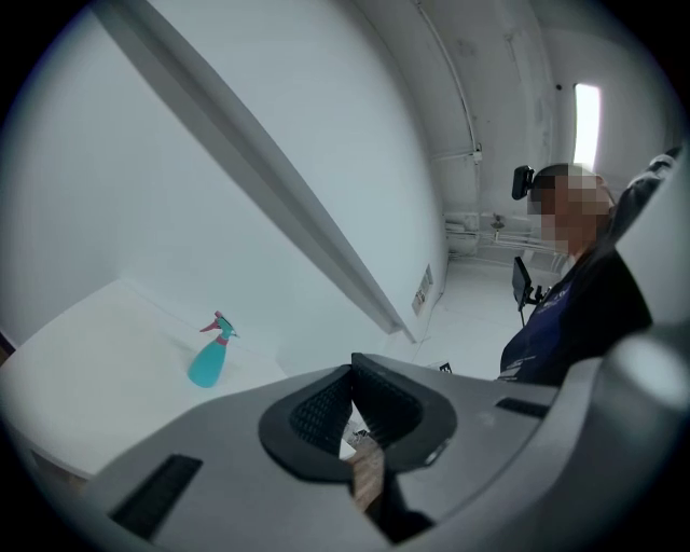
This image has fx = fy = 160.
**What distance is point (273, 270) from the camera at, in mm? Roughly is fine. Reply in plain English.**
From the look of it, point (273, 270) is 687 mm from the camera.

**Can you tell me whether point (430, 234) or point (245, 184) is closer to the camera? Reply in plain English.**
Checking point (430, 234) against point (245, 184), the one with less depth is point (245, 184).

**From where this photo was taken, how far away is point (425, 233), in mm? Roughly is fine. Reply in plain English.**
The range from the camera to point (425, 233) is 1500 mm.

**What's the distance to point (253, 152) from the camera position, in mm? Roughly is fine. Reply in plain English.**
The estimated depth of point (253, 152) from the camera is 507 mm.

**At what distance from the camera does point (320, 264) appear, in mm? Roughly is fine. Reply in plain English.**
Relative to the camera, point (320, 264) sits at a depth of 869 mm.

**If I'm looking through this camera, how far away is point (340, 271), in mm? Roughly is fine. Reply in plain English.**
Looking through the camera, point (340, 271) is about 982 mm away.

